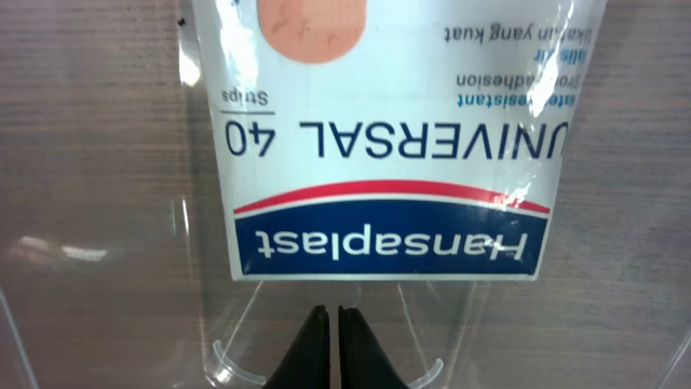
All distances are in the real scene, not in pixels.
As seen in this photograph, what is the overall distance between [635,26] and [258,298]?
0.523ft

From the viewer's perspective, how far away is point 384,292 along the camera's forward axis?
0.142 meters

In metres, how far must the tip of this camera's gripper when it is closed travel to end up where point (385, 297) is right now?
0.052

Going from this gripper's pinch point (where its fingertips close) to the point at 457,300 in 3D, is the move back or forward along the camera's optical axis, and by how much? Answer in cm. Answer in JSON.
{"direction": "forward", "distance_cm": 4.8}

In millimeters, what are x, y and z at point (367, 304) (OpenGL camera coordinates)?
(10, -46, -144)

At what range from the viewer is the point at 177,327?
151mm

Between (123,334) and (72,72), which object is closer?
(72,72)

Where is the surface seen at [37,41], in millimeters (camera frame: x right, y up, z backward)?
(-97, 48, -110)

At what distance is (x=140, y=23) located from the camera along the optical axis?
0.107 metres

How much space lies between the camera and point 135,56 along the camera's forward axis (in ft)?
0.364

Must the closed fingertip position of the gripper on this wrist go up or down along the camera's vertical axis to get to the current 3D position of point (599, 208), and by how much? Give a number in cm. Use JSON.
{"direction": "up", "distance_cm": 2.9}

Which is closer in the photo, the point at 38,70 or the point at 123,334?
the point at 38,70

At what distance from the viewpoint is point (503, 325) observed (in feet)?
0.481

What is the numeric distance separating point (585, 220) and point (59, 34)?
18.9 cm

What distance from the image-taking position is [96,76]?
11.3 centimetres

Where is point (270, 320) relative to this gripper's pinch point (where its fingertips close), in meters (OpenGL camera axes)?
(-0.030, -0.019, -0.053)

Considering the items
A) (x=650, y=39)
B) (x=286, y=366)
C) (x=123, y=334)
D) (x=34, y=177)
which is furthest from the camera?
(x=123, y=334)

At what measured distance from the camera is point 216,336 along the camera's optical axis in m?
0.152

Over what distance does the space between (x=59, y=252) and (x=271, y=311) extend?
0.087 meters

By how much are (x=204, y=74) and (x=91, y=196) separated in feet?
0.215

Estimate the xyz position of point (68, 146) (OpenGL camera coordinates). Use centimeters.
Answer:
(-9.7, 1.6, -12.2)

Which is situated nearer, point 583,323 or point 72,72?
point 72,72

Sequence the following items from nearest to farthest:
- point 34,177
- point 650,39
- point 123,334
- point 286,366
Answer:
point 286,366 < point 650,39 < point 34,177 < point 123,334

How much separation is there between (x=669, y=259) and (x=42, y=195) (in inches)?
9.42

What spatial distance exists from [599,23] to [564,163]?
4.4 centimetres

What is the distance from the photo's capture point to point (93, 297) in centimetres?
14.6

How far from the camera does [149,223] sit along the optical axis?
0.435 ft
